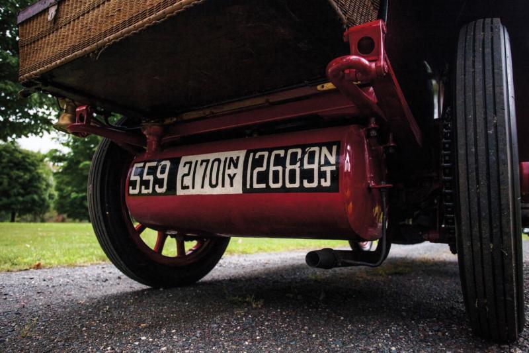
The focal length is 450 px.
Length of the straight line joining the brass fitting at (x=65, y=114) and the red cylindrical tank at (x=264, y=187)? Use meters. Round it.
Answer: Roughly 0.8 m.
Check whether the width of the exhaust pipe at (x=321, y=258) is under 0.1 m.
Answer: Yes.
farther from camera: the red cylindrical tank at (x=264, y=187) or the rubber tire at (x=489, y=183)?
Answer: The red cylindrical tank.
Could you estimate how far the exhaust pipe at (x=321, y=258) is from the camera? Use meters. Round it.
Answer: Roughly 1.3 m.
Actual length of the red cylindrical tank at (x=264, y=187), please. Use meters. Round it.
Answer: Roughly 0.8 m.
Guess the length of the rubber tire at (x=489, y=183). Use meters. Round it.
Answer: Roughly 0.8 m.
